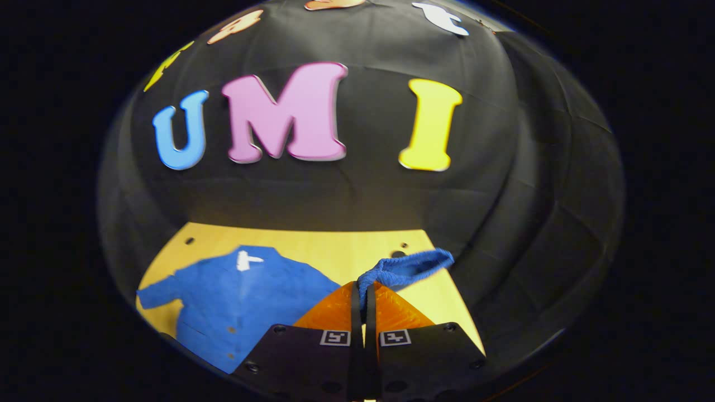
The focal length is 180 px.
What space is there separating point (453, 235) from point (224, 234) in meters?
0.979

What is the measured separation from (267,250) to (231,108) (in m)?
0.517

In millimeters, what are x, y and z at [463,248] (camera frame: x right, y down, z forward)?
(504, 236, 733)

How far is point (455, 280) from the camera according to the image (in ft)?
2.472

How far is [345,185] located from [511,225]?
682 mm

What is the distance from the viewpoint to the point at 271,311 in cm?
32.5

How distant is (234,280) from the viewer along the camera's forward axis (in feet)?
1.286

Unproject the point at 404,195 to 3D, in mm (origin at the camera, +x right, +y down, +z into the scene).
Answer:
(146, -37, 561)

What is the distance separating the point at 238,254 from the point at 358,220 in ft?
1.488

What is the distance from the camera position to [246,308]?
1.025 ft

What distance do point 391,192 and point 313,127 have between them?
31.6 cm

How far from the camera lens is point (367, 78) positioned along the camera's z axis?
0.339 metres

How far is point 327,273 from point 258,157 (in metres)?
0.429

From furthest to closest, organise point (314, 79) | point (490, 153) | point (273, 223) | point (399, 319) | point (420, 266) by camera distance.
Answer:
1. point (273, 223)
2. point (490, 153)
3. point (314, 79)
4. point (420, 266)
5. point (399, 319)

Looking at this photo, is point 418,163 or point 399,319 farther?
point 418,163

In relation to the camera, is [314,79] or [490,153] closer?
[314,79]

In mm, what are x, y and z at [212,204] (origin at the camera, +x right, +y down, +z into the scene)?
(-586, -4, 543)

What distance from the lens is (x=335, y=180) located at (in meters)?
0.506

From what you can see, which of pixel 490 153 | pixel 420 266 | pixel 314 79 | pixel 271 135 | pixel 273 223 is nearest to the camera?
pixel 420 266

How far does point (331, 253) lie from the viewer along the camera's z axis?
553 mm

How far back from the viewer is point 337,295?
11.1cm

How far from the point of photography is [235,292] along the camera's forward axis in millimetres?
352
